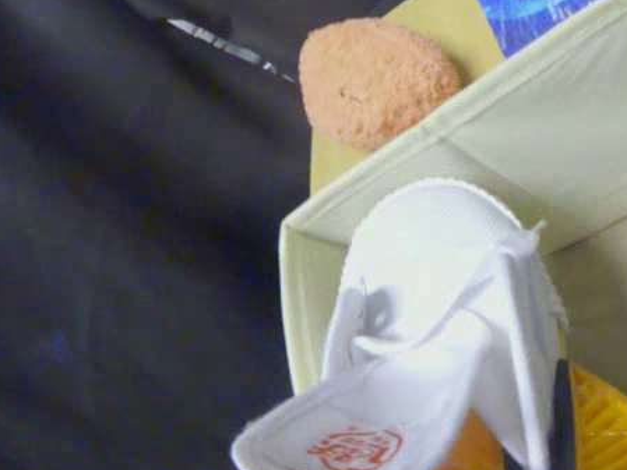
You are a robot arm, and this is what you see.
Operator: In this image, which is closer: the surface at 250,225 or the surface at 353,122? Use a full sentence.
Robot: For the surface at 250,225 versus the surface at 353,122, closer to the camera is the surface at 353,122.
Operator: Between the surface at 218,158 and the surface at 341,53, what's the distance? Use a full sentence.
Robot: The segment joining the surface at 218,158 and the surface at 341,53 has a length of 0.347 m.
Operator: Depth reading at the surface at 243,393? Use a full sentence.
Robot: From where the picture was taken, the surface at 243,393 is about 0.577 m away.
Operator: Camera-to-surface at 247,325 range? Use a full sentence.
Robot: The surface at 247,325 has a depth from the camera of 0.625 m.
